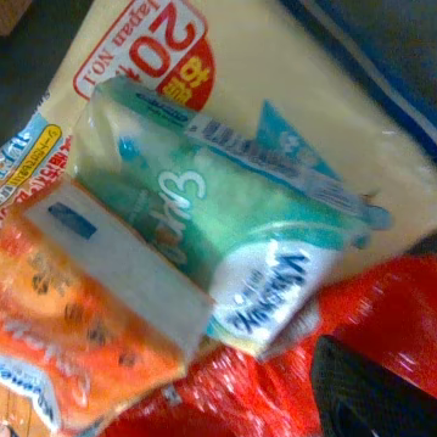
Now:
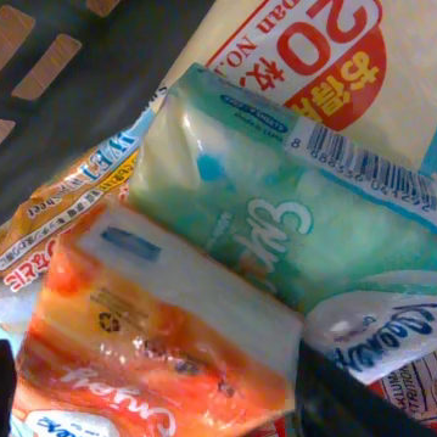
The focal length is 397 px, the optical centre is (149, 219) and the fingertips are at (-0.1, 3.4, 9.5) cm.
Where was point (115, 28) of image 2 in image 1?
[15, 45]
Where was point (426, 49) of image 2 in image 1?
[243, 53]
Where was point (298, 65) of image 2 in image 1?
[149, 69]
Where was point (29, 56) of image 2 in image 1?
out of view
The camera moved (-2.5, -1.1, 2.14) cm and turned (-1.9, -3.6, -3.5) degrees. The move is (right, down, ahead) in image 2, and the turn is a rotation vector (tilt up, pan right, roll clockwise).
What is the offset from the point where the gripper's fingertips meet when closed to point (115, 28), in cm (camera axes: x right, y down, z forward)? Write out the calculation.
In image 1: (15, 45)
Lens distortion: small
Corrected for the turn = (15, 45) rotated by (1.9, 3.6, 3.5) degrees = (52, 25)
Parallax in x = 52 - 115 = -63 px
Pixels from centre = 52 - 149 = -97 px
Depth = (focal length × move right - pixels from centre × move ahead) / parallax = (397 × (-2.5) - (-97) × 2.14) / (-63) = (-992.5 - (-207.58)) / (-63) = -784.92 / (-63) = 12.5 cm
Right of the camera = (x - centre x) × depth / focal length = (115 - 149) × 12.5 / 397 = -1.1 cm
Down from the camera = (y - centre y) × depth / focal length = (28 - 219) × 12.5 / 397 = -6.0 cm
From the fingertips = (right, down, depth) - fingertips = (-1.1, -6.0, 12.5) - (-0.1, 3.4, 9.5) = (-1.0, -9.4, 3.0) cm
Would the fingertips close on that exact spot? no
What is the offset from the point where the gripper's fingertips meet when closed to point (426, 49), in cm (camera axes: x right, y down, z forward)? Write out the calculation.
In image 1: (243, 53)
Lens distortion: small
Corrected for the turn = (243, 53) rotated by (1.9, 3.6, 3.5) degrees = (282, 41)
Parallax in x = 282 - 426 = -144 px
Pixels from centre = 282 - 149 = 133 px
Depth = (focal length × move right - pixels from centre × move ahead) / parallax = (397 × (-2.5) - 133 × 2.14) / (-144) = (-992.5 - 284.62) / (-144) = -1277.12 / (-144) = 8.9 cm
Right of the camera = (x - centre x) × depth / focal length = (426 - 149) × 8.9 / 397 = 6.2 cm
Down from the camera = (y - centre y) × depth / focal length = (49 - 219) × 8.9 / 397 = -3.8 cm
From the fingertips = (right, down, depth) - fingertips = (6.2, -3.8, 8.9) - (-0.1, 3.4, 9.5) = (6.3, -7.2, -0.6) cm
Would the fingertips close on that exact spot? no
